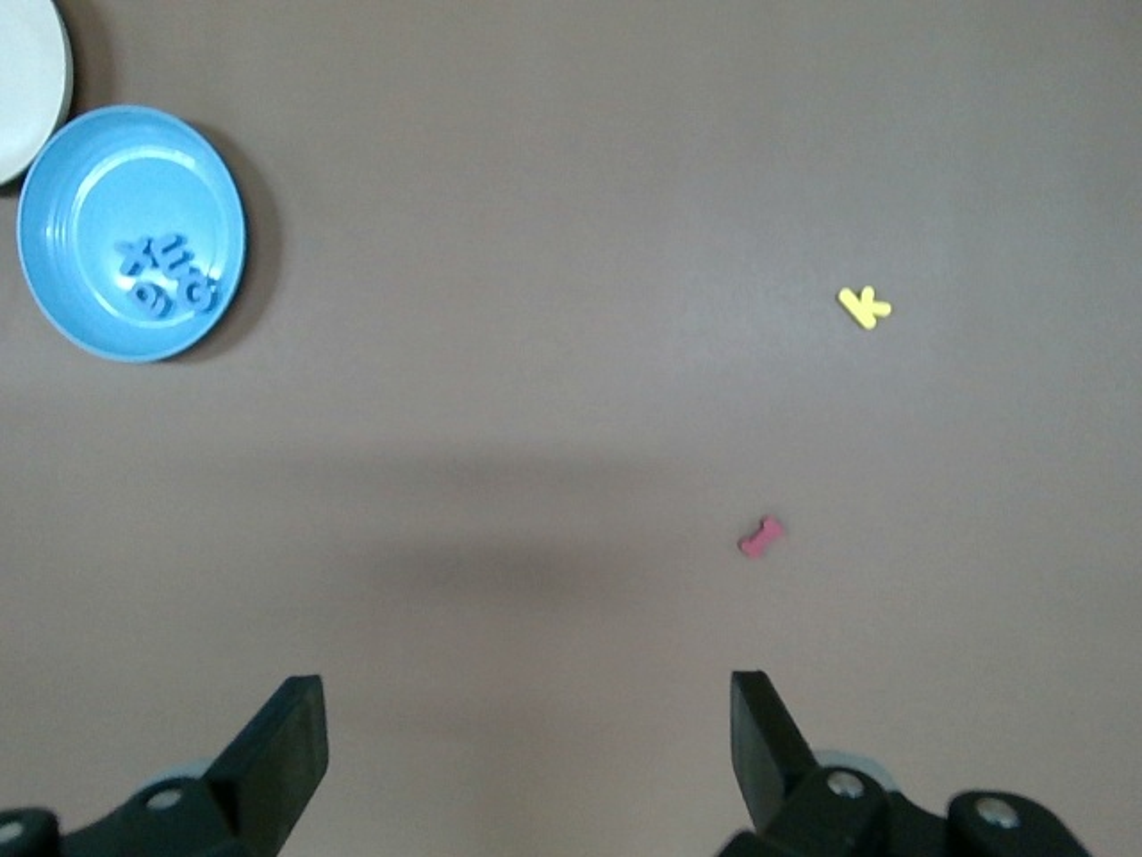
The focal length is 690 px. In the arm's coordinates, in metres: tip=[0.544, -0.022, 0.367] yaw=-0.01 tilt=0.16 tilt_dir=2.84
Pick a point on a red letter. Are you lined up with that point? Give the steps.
Red letter: pixel (762, 538)
Where the gripper would land: (632, 475)
Offset right in the picture ≈ 0.096 m
Offset up in the picture ≈ -0.046 m
Picture right, in the arm's axes = (cos(yaw), sin(yaw)) = (cos(-0.01), sin(-0.01)) = (1.000, -0.010)
Picture up, in the arm's axes = (-sin(yaw), cos(yaw)) = (0.010, 1.000)
Move = offset right × picture right + offset up × picture up = 0.096 × (1.000, -0.010) + (-0.046) × (0.010, 1.000) = (0.096, -0.047) m
New position = tip + move = (0.544, -0.022) + (0.096, -0.047) = (0.640, -0.069) m
Distance to move = √(0.096² + (-0.047)²) = 0.107 m
Lined up (within 0.02 m)? 0.107 ≥ 0.02, so no
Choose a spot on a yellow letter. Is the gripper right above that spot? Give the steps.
Yellow letter: pixel (864, 307)
Where the gripper would land: (632, 475)
Offset right in the picture ≈ 0.167 m
Offset up in the picture ≈ 0.121 m
Picture right, in the arm's axes = (cos(yaw), sin(yaw)) = (cos(-0.01), sin(-0.01)) = (1.000, -0.010)
Picture up, in the arm's axes = (-sin(yaw), cos(yaw)) = (0.010, 1.000)
Move = offset right × picture right + offset up × picture up = 0.167 × (1.000, -0.010) + 0.121 × (0.010, 1.000) = (0.168, 0.119) m
New position = tip + move = (0.544, -0.022) + (0.168, 0.119) = (0.712, 0.097) m
Distance to move = √(0.168² + 0.119²) = 0.206 m
Lined up (within 0.02 m)? 0.206 ≥ 0.02, so no
